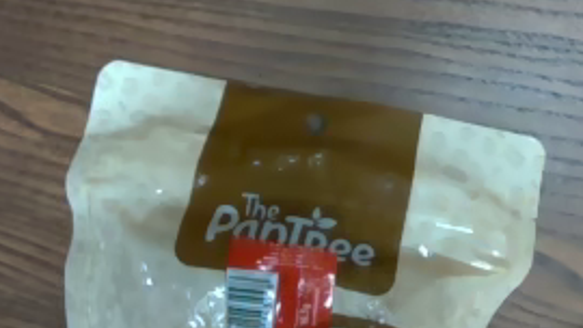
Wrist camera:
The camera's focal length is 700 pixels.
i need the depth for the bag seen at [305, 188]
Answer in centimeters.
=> I'd estimate 23.1 centimeters.
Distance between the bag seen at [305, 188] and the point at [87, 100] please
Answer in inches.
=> Roughly 3.4 inches.
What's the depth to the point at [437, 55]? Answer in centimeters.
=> Estimated at 24.1 centimeters.
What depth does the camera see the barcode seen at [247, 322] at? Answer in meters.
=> 0.218 meters or so.
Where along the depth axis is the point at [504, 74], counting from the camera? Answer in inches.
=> Estimated at 9.4 inches.
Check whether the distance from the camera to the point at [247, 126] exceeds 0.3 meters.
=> No.
